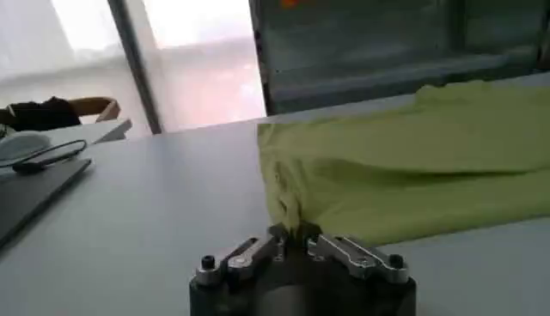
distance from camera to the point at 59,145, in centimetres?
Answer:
56.4
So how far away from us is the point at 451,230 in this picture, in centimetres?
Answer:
20.7
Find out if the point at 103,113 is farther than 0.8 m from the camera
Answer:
yep
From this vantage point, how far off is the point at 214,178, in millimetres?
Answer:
339
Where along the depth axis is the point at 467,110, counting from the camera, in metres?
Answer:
0.414
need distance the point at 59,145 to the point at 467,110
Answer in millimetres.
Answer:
732
